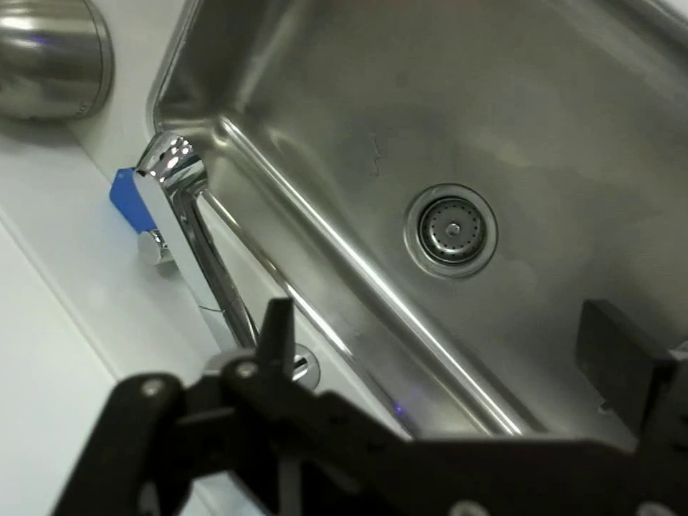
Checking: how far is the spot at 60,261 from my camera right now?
roughly 597 mm
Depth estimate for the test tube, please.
not found
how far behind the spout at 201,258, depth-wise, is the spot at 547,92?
roughly 91 mm
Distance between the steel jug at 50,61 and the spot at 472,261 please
roughly 545 mm
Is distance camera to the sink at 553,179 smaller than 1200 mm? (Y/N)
Y
